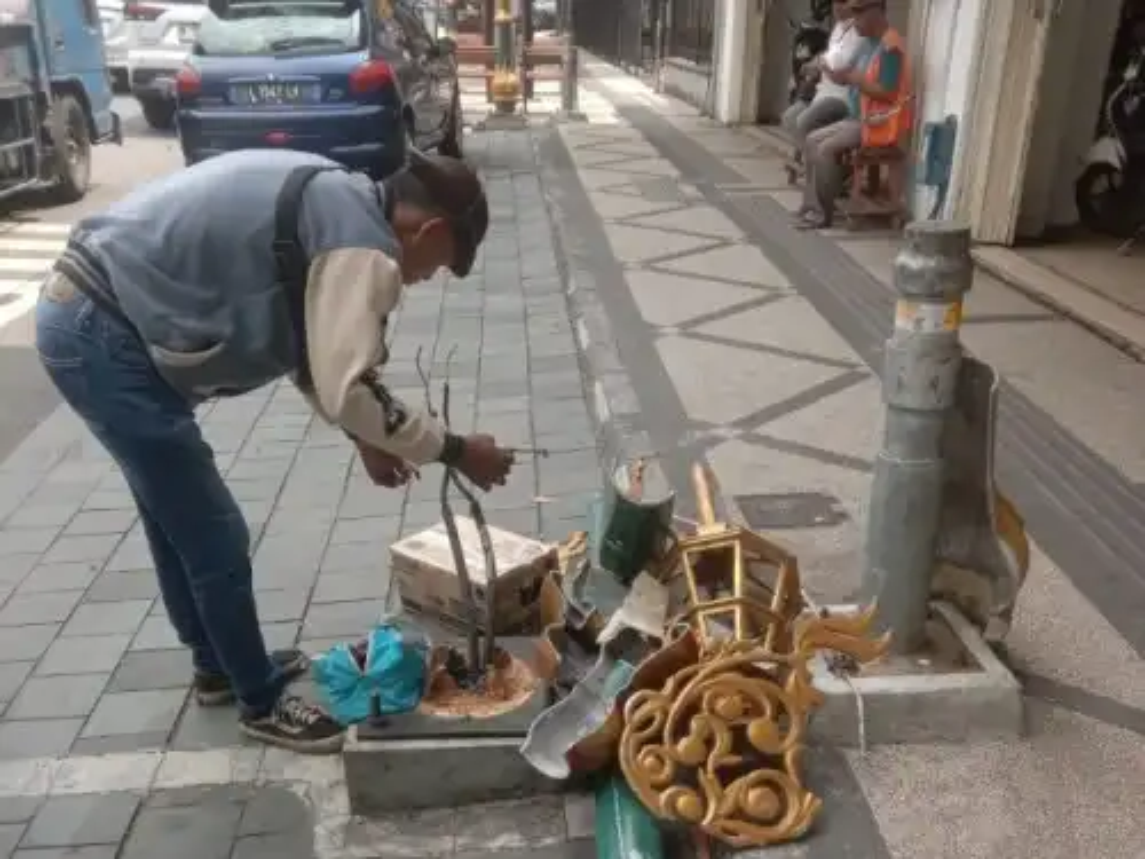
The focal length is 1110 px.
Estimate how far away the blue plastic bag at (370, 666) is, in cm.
252.5
